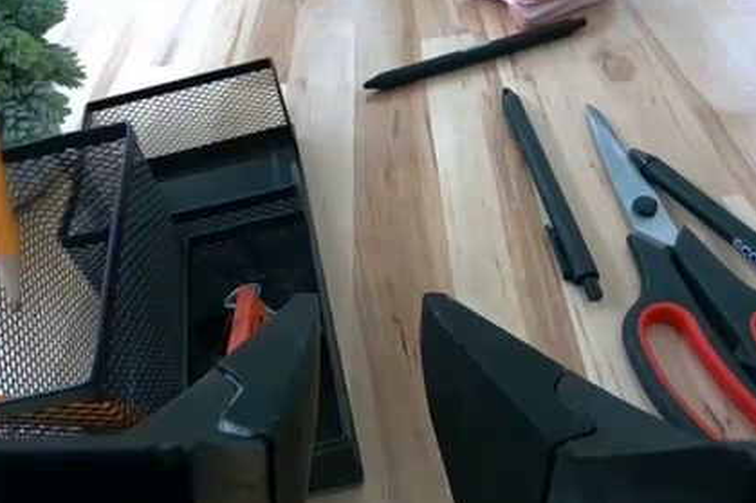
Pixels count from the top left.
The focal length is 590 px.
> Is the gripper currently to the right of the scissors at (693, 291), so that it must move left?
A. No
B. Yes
A. No
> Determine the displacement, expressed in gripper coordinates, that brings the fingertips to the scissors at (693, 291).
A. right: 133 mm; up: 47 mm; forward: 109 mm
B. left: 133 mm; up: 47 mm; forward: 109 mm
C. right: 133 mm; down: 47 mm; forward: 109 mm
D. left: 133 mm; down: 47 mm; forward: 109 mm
C. right: 133 mm; down: 47 mm; forward: 109 mm
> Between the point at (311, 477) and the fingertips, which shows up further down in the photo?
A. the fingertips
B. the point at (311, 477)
B. the point at (311, 477)
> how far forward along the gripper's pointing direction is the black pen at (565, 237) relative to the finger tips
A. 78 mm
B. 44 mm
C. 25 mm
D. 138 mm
D. 138 mm
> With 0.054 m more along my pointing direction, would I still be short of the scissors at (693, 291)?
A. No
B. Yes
B. Yes
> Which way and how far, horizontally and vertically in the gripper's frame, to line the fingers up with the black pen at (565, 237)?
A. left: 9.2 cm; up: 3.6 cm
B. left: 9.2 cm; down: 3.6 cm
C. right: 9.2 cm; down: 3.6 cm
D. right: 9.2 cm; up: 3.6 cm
C. right: 9.2 cm; down: 3.6 cm
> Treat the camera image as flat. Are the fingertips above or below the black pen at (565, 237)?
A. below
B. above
A. below
